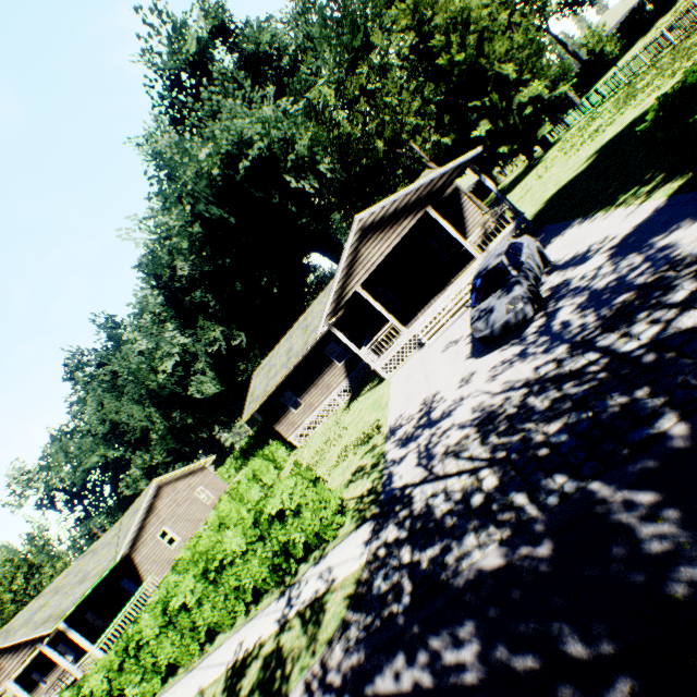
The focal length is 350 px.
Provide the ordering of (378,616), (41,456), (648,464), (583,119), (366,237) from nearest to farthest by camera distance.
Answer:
(648,464)
(378,616)
(366,237)
(583,119)
(41,456)

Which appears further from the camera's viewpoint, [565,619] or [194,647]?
[194,647]

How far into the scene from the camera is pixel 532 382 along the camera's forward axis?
24.1 ft

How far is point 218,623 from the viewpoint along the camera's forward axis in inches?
440

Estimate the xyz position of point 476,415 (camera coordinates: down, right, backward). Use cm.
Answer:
(159, 303, -825)

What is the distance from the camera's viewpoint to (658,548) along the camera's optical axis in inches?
135

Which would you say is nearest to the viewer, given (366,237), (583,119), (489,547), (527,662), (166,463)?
(527,662)

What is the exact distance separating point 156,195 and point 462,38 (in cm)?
3213

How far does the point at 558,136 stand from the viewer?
126 feet

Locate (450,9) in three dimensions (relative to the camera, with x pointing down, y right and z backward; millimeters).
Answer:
(-30831, 9254, -31672)

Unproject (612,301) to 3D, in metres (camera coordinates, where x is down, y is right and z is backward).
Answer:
(-0.97, 5.42, -7.15)

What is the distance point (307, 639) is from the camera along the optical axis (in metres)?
6.96

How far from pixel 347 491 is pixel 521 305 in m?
7.73

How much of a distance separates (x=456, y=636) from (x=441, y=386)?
302 inches

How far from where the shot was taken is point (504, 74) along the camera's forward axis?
108ft

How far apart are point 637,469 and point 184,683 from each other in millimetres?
13624

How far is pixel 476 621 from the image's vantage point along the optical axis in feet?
14.5

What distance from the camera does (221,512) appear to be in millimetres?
19047

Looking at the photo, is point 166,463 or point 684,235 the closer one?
point 684,235

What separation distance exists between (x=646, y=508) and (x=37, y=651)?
40.6 meters

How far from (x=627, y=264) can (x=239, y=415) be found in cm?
6715

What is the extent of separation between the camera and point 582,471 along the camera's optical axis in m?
4.73

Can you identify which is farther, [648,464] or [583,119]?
[583,119]
